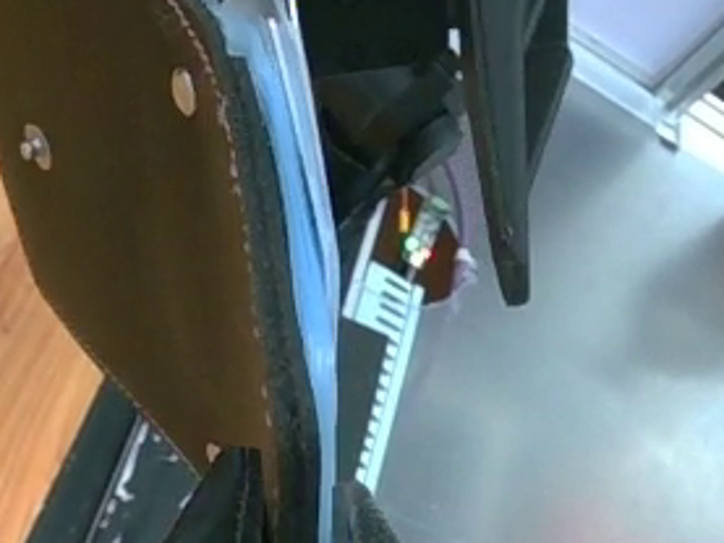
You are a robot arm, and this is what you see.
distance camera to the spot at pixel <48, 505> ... 50.9 centimetres
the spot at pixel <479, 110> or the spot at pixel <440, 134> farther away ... the spot at pixel <440, 134>
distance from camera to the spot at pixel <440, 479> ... 62.6 centimetres
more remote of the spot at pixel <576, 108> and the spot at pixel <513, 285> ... the spot at pixel <576, 108>
